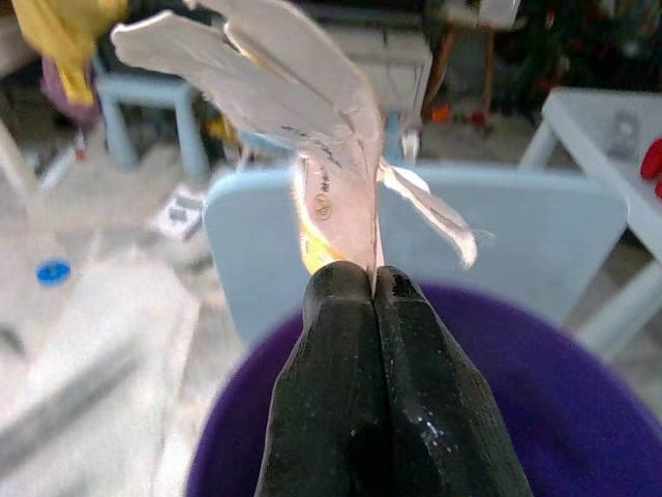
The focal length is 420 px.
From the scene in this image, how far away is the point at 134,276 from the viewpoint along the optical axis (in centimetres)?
104.0

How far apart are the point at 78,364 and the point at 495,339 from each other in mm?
874

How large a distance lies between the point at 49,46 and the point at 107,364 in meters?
0.78

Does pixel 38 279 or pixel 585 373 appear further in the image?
pixel 38 279

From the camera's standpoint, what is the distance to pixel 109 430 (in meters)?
0.79

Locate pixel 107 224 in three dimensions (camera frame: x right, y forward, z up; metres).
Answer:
(-0.632, 1.166, 0.070)

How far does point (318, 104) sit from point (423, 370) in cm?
7.5

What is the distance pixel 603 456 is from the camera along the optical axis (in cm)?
28.4

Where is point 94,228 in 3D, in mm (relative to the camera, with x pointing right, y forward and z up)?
(-657, 1149, 58)

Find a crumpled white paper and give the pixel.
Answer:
(301, 123)

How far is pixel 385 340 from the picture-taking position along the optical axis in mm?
68

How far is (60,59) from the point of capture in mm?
1053

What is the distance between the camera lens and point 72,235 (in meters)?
1.12

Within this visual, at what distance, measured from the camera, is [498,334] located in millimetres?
316

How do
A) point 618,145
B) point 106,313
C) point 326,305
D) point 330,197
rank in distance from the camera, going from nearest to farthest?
point 326,305
point 330,197
point 618,145
point 106,313

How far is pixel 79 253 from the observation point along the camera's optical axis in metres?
1.08

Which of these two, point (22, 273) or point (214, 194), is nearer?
point (214, 194)

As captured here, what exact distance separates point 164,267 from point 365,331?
109.1cm
